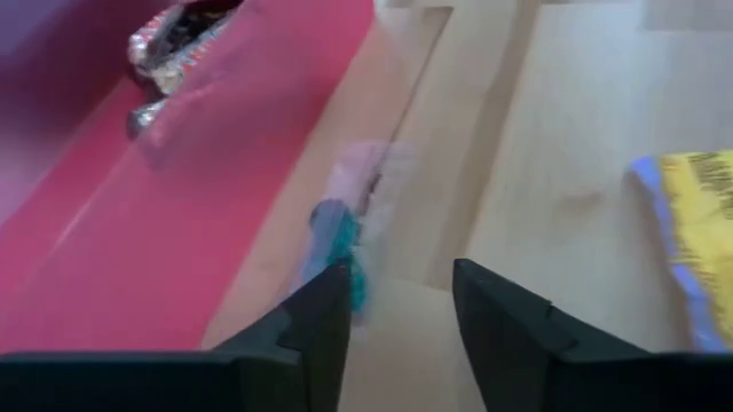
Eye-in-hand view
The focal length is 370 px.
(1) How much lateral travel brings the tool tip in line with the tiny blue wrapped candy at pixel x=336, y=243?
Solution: 23 millimeters to the left.
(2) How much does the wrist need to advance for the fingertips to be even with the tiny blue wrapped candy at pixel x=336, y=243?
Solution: About 30 millimeters along the axis.
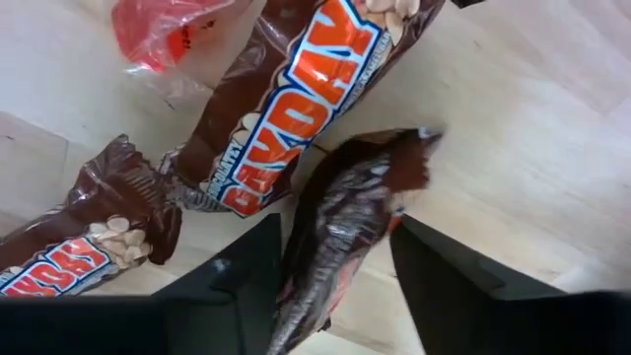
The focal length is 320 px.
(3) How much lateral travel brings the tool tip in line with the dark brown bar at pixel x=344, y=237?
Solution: 2 millimeters to the left.
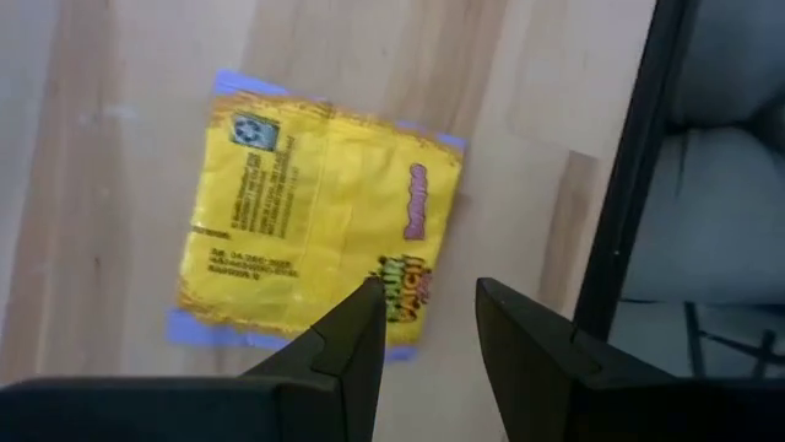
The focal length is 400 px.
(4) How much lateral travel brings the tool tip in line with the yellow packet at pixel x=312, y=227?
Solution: 36 millimeters to the left.
